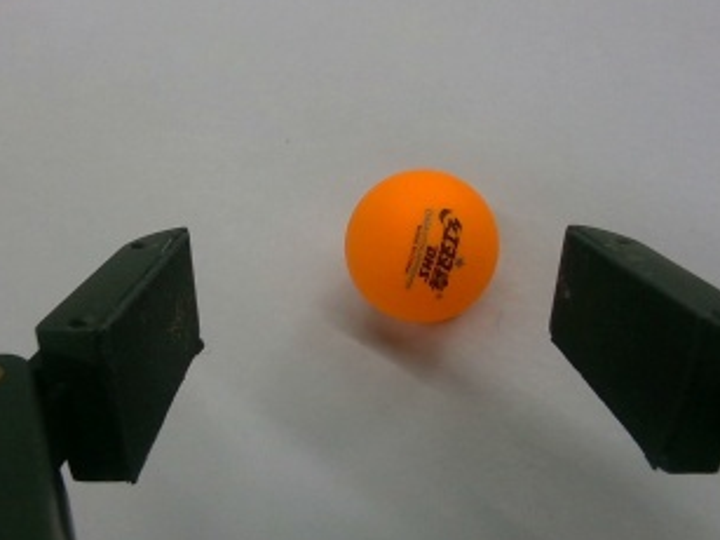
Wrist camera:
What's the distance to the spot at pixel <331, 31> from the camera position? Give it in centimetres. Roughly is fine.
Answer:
Roughly 22 cm.
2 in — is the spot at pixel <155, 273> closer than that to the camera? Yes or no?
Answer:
No
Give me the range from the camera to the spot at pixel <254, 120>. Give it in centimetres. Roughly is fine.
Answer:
Roughly 19 cm.
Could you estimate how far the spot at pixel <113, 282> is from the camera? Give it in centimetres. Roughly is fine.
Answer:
That's 8 cm.
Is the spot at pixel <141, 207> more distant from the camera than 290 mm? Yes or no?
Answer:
No
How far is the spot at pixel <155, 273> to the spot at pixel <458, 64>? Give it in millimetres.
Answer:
About 159 mm.
